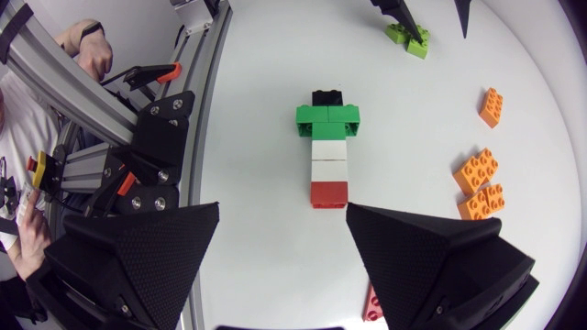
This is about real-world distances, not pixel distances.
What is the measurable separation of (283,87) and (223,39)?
0.565 feet

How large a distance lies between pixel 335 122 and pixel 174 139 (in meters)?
0.162

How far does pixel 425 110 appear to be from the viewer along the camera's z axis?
216 millimetres

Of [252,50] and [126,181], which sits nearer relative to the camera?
[126,181]

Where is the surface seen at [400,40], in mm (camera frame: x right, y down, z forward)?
(182, -180, 259)

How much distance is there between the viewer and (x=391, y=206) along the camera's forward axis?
7.26 inches

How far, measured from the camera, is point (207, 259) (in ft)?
0.636

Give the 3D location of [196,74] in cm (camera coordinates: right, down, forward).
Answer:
(-12.0, -10.8, 24.9)

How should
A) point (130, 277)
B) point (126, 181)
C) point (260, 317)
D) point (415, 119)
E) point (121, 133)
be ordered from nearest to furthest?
point (130, 277) < point (121, 133) < point (260, 317) < point (126, 181) < point (415, 119)

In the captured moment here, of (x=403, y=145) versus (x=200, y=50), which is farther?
(x=200, y=50)

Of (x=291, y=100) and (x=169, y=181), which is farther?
(x=291, y=100)

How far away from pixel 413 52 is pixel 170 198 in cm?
37.4

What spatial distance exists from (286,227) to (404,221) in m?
0.148

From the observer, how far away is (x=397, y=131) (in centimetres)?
21.2

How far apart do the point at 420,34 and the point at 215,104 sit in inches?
13.22

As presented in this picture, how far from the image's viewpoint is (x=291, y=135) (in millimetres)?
233

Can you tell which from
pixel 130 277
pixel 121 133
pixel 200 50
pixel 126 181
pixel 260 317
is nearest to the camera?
pixel 130 277

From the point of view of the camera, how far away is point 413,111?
0.715 ft

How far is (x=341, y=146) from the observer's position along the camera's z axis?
0.184m

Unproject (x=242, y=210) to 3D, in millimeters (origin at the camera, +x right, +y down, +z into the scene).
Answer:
(-45, 58, 209)

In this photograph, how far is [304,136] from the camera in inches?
8.92

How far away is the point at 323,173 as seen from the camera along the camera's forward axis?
0.178 metres
